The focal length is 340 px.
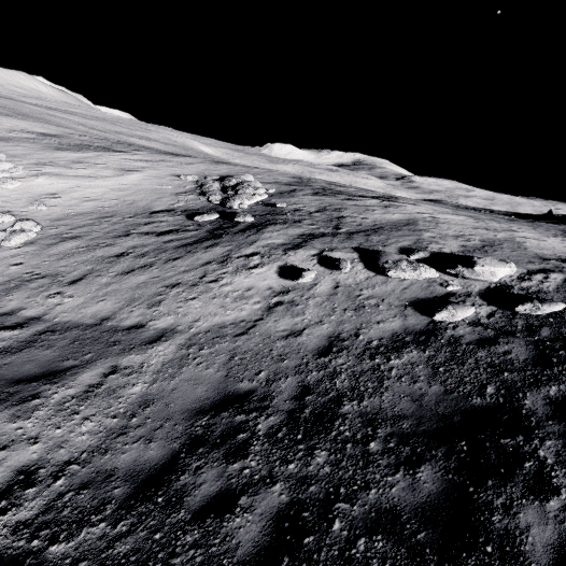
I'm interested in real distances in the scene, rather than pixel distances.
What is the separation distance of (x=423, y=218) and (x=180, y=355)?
12764 millimetres

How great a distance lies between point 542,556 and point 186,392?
5.87 m

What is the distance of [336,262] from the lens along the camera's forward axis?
11095 mm

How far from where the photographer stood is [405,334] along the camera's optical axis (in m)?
7.85

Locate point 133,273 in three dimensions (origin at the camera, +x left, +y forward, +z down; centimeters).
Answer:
(501, 1175, -30)

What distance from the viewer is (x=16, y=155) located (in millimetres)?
23145

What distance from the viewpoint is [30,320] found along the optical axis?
9.95m

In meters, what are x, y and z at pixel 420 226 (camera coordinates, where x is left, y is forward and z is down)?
(-5.85, 14.53, -2.39)

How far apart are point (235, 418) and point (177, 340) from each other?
313 centimetres

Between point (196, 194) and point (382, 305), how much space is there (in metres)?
13.7

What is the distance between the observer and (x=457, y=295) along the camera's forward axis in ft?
29.7

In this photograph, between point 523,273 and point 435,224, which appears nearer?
point 523,273

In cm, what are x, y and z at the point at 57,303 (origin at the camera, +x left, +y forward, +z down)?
(682, 1060, 65)

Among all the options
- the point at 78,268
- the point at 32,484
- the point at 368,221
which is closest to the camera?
the point at 32,484

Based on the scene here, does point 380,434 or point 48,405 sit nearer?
point 380,434

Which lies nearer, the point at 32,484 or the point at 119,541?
the point at 119,541

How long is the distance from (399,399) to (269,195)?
1477cm

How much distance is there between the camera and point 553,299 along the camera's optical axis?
885 centimetres

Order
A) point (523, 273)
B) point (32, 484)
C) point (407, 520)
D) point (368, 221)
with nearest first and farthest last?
point (407, 520) → point (32, 484) → point (523, 273) → point (368, 221)

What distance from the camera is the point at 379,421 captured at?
575 cm

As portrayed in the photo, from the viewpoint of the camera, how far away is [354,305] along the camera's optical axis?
29.9ft

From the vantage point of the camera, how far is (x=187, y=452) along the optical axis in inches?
222

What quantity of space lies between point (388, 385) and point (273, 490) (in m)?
2.85
